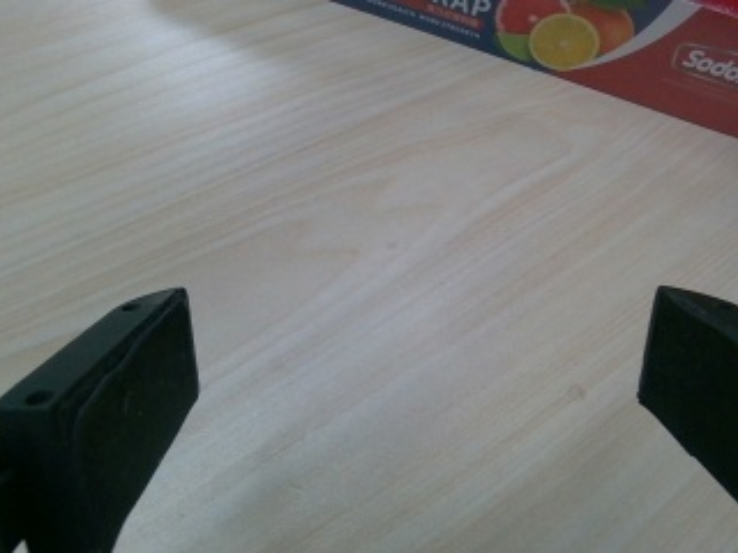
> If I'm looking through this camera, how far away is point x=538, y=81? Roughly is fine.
Approximately 24 cm.
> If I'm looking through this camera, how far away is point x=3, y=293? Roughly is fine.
Approximately 17 cm.
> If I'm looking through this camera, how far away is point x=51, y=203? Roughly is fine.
Approximately 19 cm.
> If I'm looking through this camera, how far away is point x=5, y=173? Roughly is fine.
Approximately 19 cm.
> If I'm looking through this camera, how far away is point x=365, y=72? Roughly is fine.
Approximately 23 cm.
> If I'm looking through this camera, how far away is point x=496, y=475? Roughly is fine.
Approximately 16 cm.
